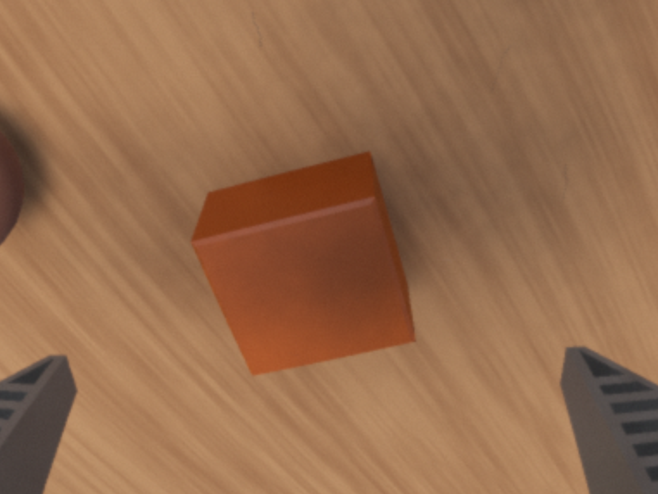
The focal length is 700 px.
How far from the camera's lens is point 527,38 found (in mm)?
166

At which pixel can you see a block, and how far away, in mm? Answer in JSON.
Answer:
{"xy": [306, 265], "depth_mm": 168}

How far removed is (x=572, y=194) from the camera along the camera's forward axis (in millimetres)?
188

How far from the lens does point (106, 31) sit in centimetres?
16.6

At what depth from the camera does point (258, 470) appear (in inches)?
9.82

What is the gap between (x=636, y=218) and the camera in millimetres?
192

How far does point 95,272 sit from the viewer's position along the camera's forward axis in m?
0.20

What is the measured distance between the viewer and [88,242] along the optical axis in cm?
19.9
